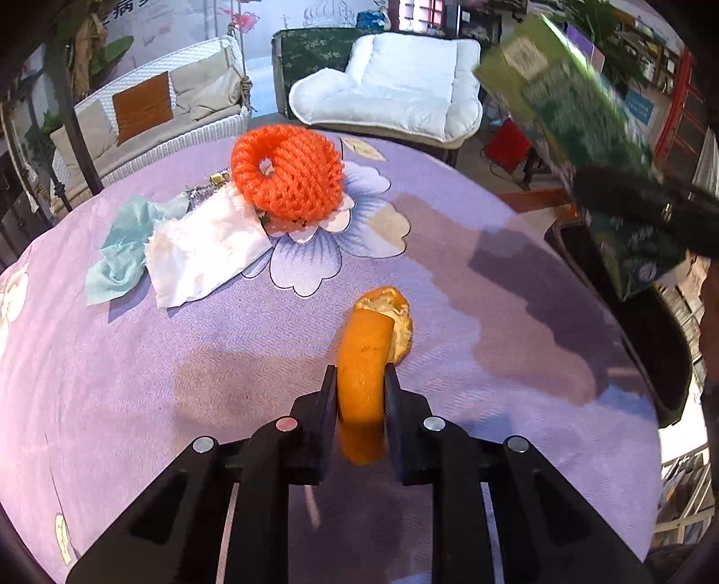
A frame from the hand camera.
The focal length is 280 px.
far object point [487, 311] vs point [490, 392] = point [487, 311]
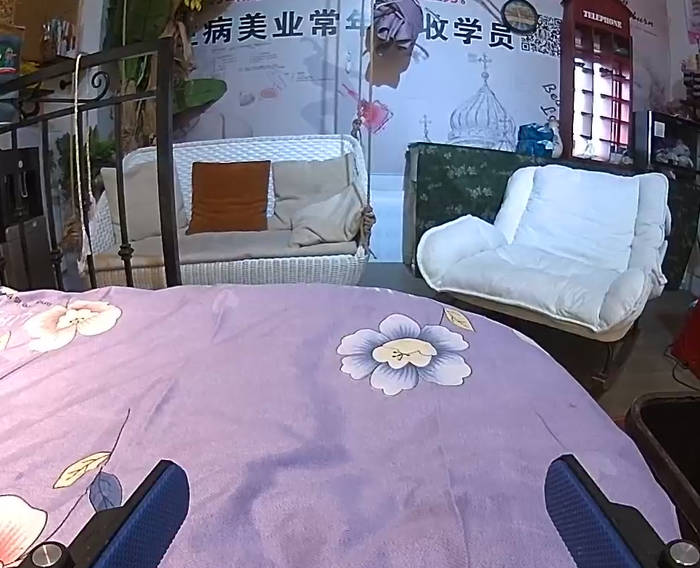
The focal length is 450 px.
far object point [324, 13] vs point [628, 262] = point [324, 13]
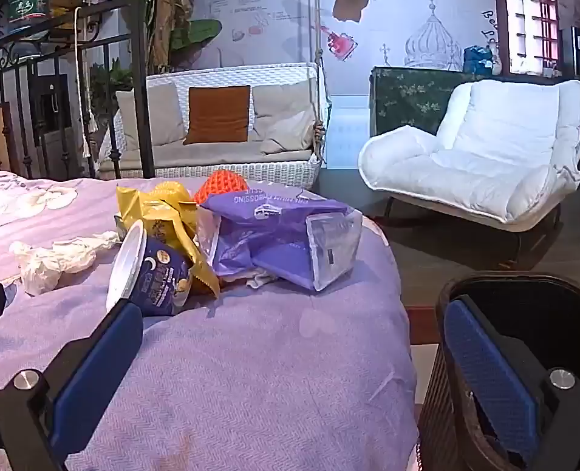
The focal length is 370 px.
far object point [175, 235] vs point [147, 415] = point [175, 235]
